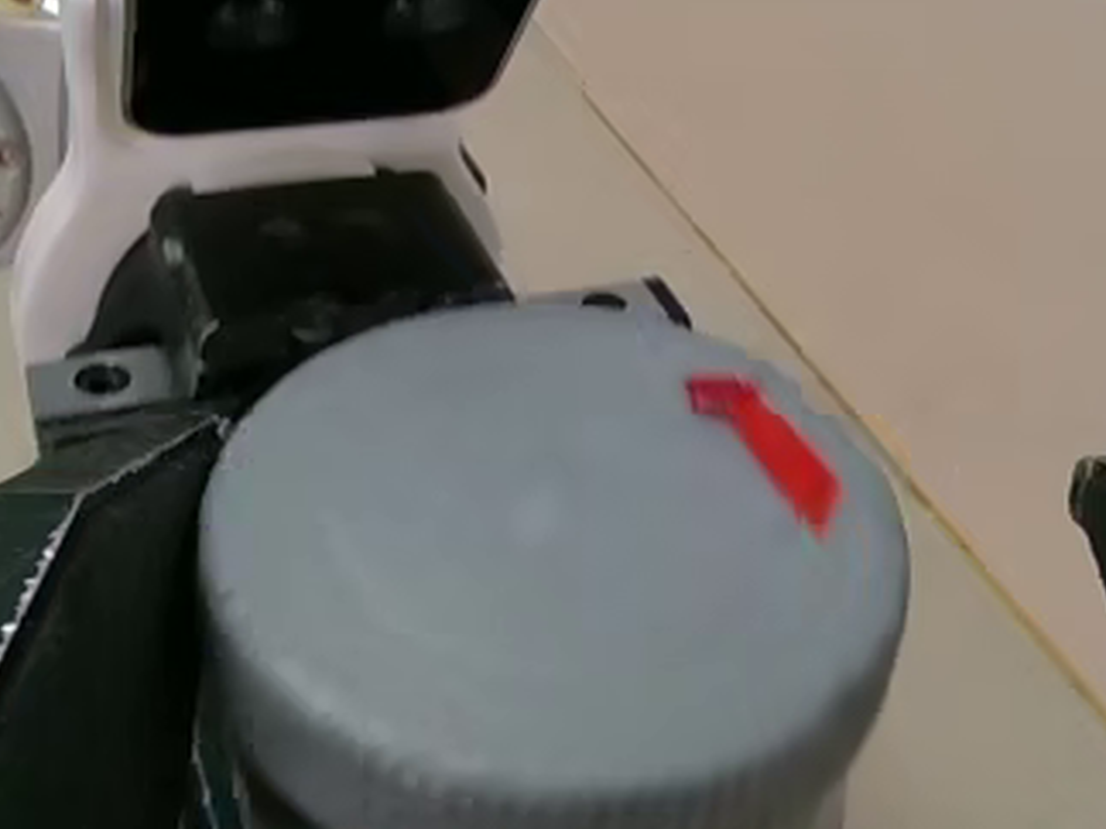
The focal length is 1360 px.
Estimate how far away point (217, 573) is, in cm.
8.3
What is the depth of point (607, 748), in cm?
7.5
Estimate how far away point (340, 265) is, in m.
0.155
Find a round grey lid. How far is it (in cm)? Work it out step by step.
Position in the image: (532, 553)
Opposite edges: (203, 592), (905, 592)
Apparent size = 905 - 203 = 702 px
Real size ~ 4.4 cm
Depth = focal length * real size / apparent size = 1360 * 4.4 / 702 = 8.5 cm
